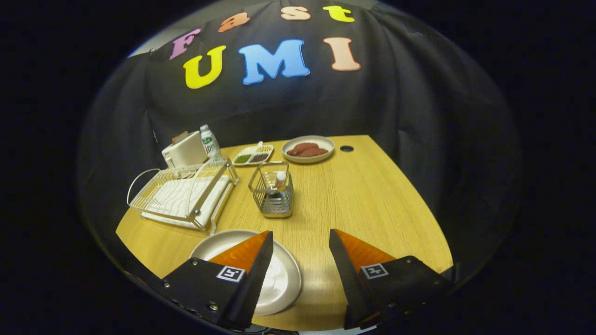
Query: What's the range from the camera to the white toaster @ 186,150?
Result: 47.9 cm
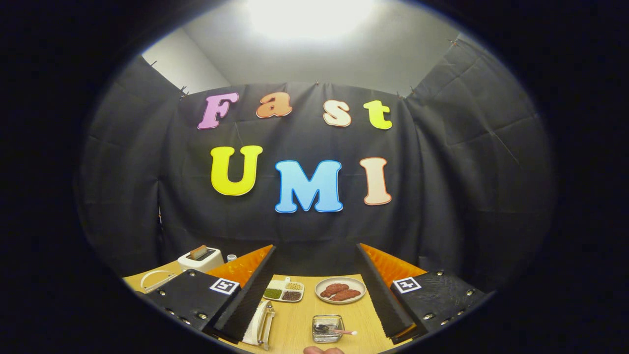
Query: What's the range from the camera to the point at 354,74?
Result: 113.5 cm
